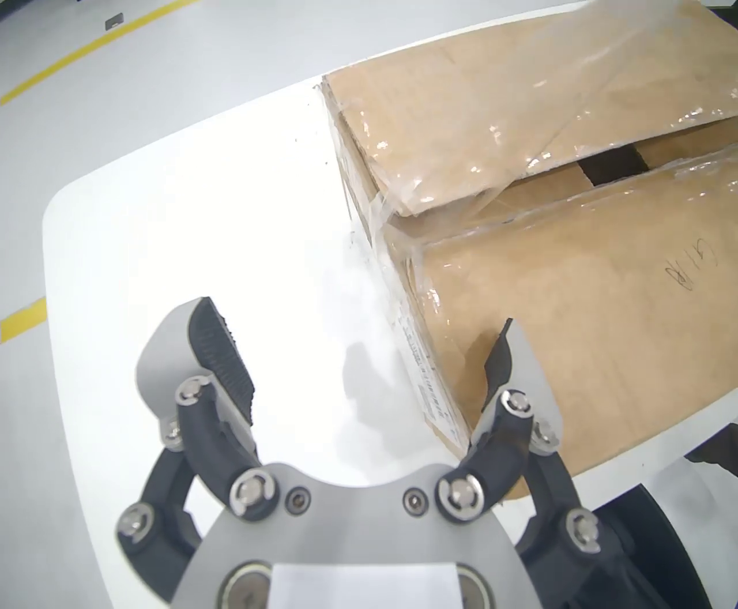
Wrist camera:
**Which is the more distant of the spot at pixel column 132, row 477 and the box @ column 538, row 308?**
the spot at pixel column 132, row 477

**Give an estimate of the distance between the box @ column 538, row 308 and the spot at pixel column 638, row 330. Report lengths in cm.**
approximately 5.9 cm

**If I'm looking through this camera, how far away is the spot at pixel column 460, row 378 in cm?**
approximately 13.5 cm

